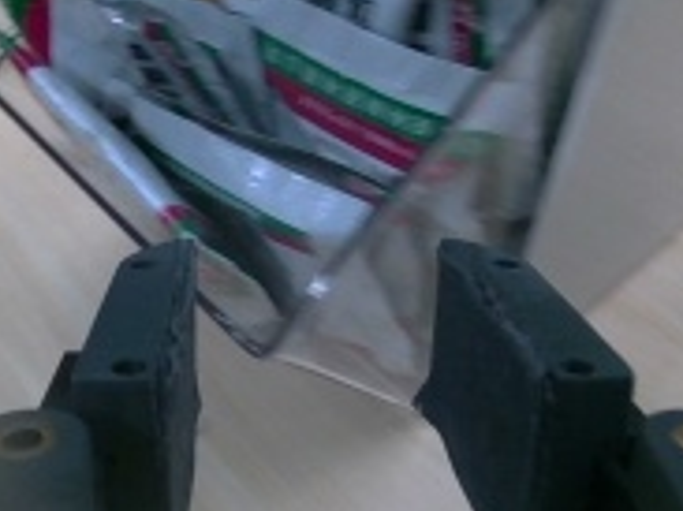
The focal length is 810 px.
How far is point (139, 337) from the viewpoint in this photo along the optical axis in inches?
3.06

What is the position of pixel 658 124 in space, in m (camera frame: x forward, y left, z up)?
(0.196, -0.072, 0.030)

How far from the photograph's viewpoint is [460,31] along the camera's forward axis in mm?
167

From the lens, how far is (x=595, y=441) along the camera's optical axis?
77 millimetres

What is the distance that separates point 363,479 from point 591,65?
0.112 metres

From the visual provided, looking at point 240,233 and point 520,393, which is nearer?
point 520,393

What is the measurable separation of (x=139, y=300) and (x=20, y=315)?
186 millimetres

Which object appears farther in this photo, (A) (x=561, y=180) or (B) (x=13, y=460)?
(A) (x=561, y=180)

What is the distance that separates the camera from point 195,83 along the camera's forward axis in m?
0.179

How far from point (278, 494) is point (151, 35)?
117mm

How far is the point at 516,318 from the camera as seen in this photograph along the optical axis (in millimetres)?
86

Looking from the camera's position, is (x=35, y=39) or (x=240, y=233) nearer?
(x=240, y=233)

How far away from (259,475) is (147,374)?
14.6cm

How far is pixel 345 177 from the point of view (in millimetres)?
164

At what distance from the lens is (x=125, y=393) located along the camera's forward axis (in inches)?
2.78

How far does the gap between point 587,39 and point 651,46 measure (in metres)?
0.019

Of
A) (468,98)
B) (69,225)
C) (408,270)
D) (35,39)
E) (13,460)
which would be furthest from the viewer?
(69,225)

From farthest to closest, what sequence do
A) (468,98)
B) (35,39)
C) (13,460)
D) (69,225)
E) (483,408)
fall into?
1. (69,225)
2. (35,39)
3. (468,98)
4. (483,408)
5. (13,460)

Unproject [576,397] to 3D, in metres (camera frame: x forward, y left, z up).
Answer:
(0.076, -0.021, -0.013)

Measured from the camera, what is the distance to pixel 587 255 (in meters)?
0.212

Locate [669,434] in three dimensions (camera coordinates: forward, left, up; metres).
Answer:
(0.073, -0.028, -0.015)

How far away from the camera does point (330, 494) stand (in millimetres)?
206

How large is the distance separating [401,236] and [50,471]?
0.107 metres
